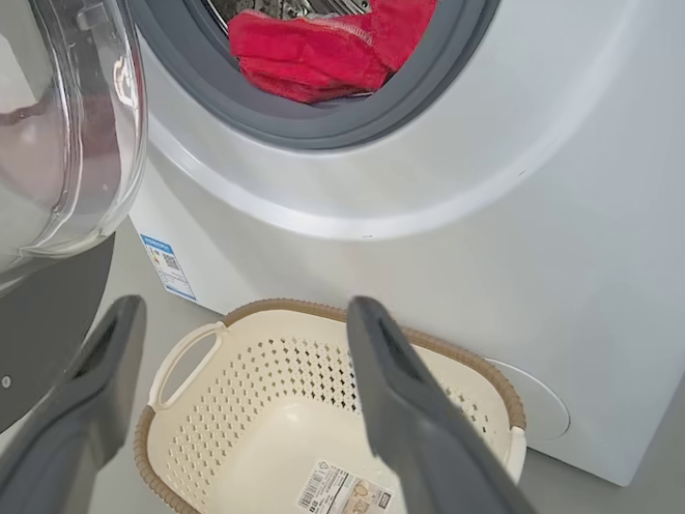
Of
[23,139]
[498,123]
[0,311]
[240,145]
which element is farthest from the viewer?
[240,145]

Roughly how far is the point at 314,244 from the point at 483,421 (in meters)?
0.217

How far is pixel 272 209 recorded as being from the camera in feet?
1.675

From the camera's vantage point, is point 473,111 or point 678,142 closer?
point 678,142

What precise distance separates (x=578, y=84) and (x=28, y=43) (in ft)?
0.985

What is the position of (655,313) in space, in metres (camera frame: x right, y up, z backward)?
(0.195, -0.036, -0.363)

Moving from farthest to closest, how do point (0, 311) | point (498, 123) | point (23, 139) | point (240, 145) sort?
point (240, 145)
point (498, 123)
point (0, 311)
point (23, 139)

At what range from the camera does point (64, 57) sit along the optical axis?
27.6cm

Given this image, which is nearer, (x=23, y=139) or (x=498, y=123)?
(x=23, y=139)

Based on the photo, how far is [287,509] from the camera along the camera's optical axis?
1.695ft

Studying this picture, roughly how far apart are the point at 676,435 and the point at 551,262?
1.013 feet

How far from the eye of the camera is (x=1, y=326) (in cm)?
28.0

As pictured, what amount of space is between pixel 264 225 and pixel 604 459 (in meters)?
0.368

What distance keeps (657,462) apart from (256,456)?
15.55 inches

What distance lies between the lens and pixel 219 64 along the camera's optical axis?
488 millimetres

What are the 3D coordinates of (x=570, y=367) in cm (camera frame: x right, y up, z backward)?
(17.2, -8.6, -43.0)

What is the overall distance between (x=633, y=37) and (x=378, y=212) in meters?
0.216

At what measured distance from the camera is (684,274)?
1.102ft

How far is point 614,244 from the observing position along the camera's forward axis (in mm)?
345

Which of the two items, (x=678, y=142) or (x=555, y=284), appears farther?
(x=555, y=284)

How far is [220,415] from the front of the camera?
542 millimetres

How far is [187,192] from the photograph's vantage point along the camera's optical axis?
0.551m

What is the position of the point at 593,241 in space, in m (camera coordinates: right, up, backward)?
(0.152, 0.009, -0.352)
